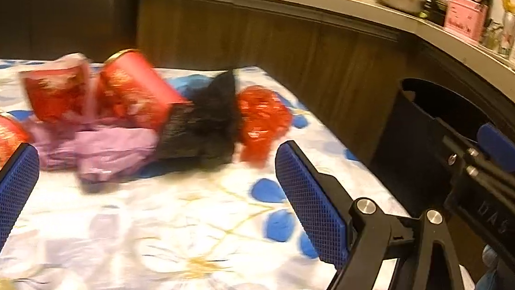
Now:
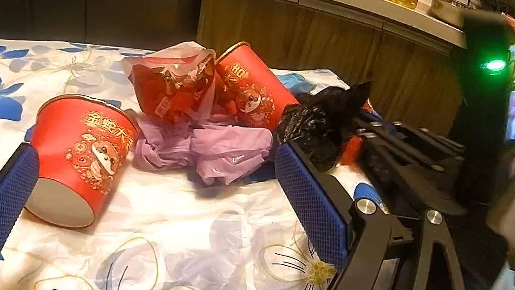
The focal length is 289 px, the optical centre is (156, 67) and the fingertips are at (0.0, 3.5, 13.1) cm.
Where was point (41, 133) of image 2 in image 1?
out of view
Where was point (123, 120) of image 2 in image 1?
[14, 126]
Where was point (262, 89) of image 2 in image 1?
[145, 92]
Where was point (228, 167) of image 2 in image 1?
[101, 165]
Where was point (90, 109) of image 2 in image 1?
out of view
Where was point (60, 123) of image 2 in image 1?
out of view
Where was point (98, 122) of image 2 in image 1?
out of view
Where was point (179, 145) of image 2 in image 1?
[64, 146]
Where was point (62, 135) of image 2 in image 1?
out of view
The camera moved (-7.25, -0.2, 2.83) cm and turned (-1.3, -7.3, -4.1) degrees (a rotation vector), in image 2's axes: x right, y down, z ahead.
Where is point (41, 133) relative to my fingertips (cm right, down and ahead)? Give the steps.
Same point in image 1: out of view, so can't triangulate
Depth by eye ≈ 18.1 cm
Right of the camera ≈ -7.8 cm
Down from the camera ≈ 4.5 cm
From the fingertips = (right, down, depth) - fingertips = (-7.8, 4.5, 18.1) - (0.0, 3.5, 13.1) = (-7.8, 1.0, 5.0) cm
Between the fingers? no
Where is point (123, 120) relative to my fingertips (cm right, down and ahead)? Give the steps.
Same point in image 1: (14, 126)
Lens distortion: too large to triangulate
Depth by eye ≈ 21.1 cm
Right of the camera = (x - centre x) × depth / focal length = (123 - 156) × 21.1 / 289 = -2.4 cm
Down from the camera = (y - centre y) × depth / focal length = (120 - 67) × 21.1 / 289 = 3.9 cm
From the fingertips = (right, down, depth) - fingertips = (-2.4, 3.9, 21.1) - (0.0, 3.5, 13.1) = (-2.4, 0.4, 8.0) cm
Between the fingers? no
